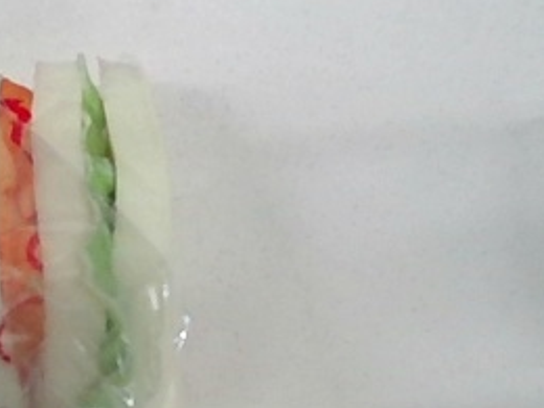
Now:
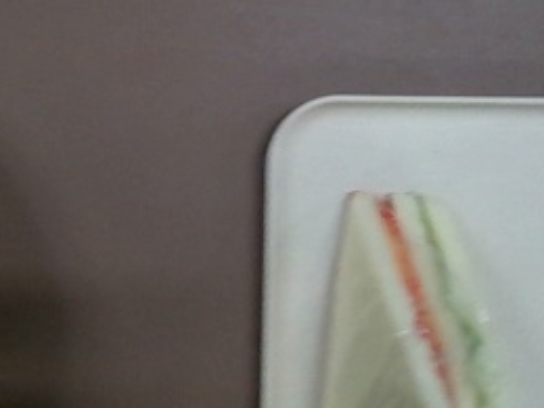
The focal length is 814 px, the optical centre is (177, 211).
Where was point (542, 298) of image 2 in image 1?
[341, 193]
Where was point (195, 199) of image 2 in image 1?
out of view
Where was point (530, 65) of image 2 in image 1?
out of view
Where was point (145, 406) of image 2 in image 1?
out of view
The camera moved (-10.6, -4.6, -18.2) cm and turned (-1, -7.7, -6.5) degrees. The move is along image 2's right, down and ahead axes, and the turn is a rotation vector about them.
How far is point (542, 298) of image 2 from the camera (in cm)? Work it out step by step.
Match in image 1: (341, 193)
Lens distortion: small
Corrected for the turn = (341, 193) rotated by (1, 7.7, 6.5) degrees = (460, 204)
Shift in y = 204 − 298 = -94 px
Pixels from centre = 204 − 211 = -7 px
Depth = (focal length × move down − pixels from centre × move ahead) / shift = (814 × (-4.6) − (-7) × (-18.2)) / (-94) = (-3744.4 − 127.4) / (-94) = -3871.8 / (-94) = 41.2 cm
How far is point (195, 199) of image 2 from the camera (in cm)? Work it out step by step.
Match in image 1: out of view, so can't triangulate
Depth by eye ≈ 41.1 cm
